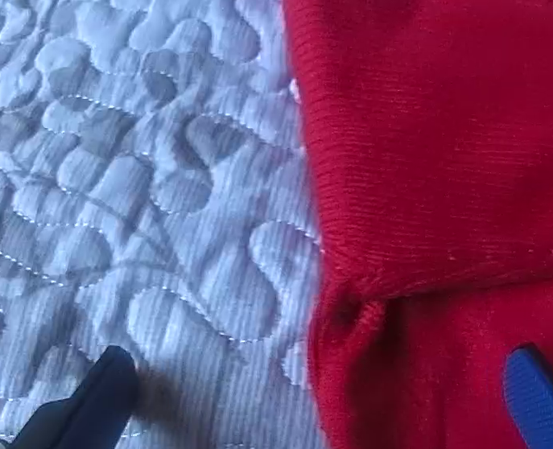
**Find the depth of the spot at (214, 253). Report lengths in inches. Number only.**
5.5

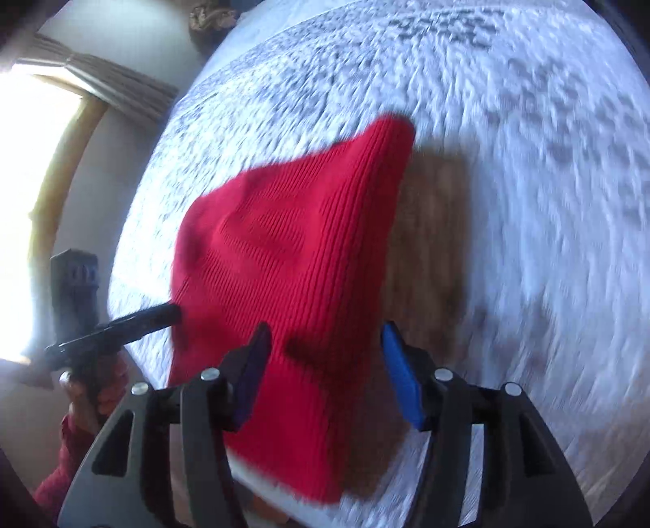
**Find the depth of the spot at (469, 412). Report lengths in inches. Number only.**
2.2

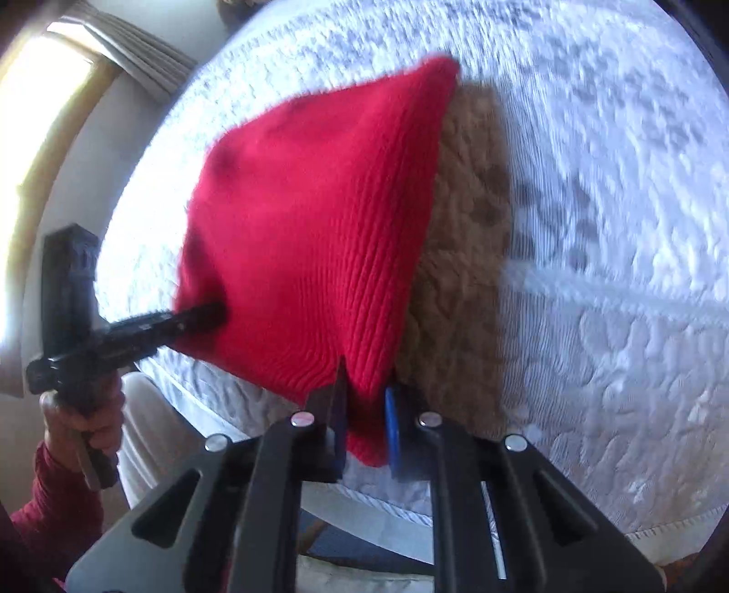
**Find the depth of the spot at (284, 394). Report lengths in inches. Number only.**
6.2

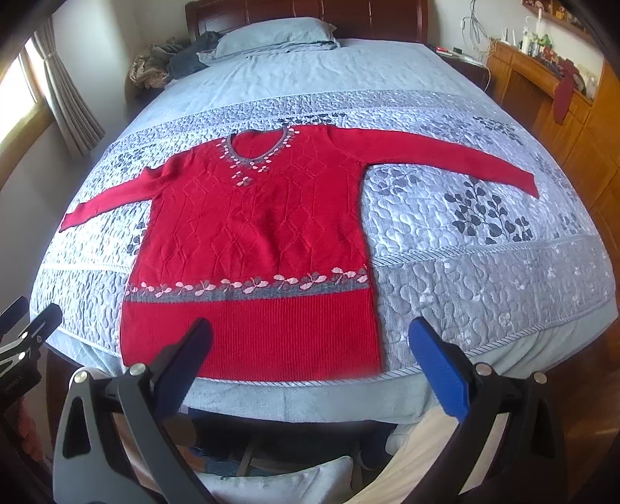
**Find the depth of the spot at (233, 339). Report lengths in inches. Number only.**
11.2

